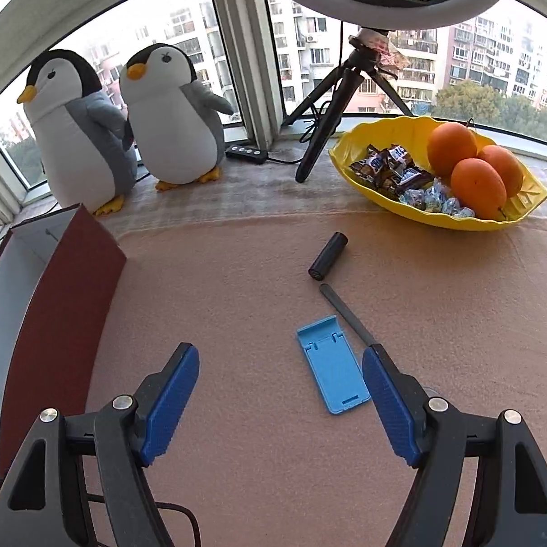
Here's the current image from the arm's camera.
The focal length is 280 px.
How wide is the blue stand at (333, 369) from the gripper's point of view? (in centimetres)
~3.7 centimetres

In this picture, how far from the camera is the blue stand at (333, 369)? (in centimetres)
~21.1 centimetres

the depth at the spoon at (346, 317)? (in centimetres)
~23.4 centimetres

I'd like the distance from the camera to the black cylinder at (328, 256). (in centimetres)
~26.0 centimetres

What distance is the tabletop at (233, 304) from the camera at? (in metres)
~0.261 metres

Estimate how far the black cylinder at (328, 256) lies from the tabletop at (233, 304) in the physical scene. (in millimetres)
~100 millimetres

